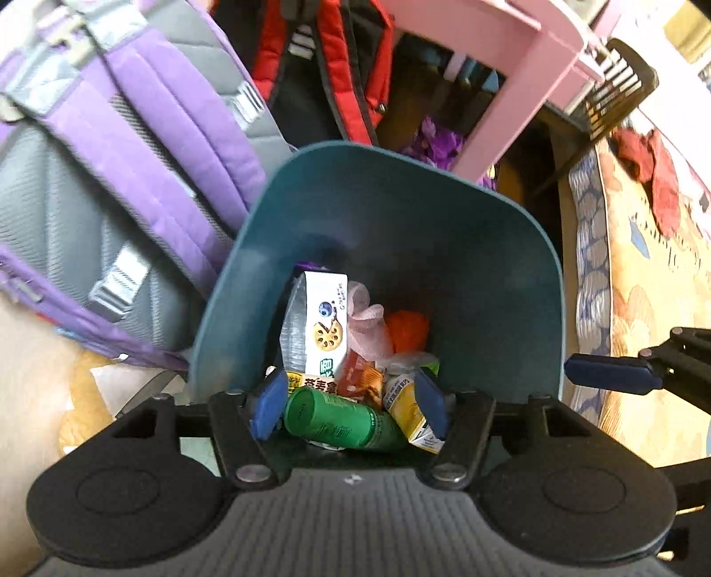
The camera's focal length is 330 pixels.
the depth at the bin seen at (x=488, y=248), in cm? Roughly 27.0 cm.
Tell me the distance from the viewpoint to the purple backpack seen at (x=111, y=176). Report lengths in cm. The purple backpack seen at (x=111, y=176) sits about 16.8 cm away.
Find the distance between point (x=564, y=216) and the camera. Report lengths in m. It's 0.905 m away.
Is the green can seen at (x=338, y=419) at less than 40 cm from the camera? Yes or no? yes
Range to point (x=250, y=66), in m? Somewhere near 0.368 m.
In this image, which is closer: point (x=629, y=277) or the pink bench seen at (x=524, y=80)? The closer one is the pink bench seen at (x=524, y=80).
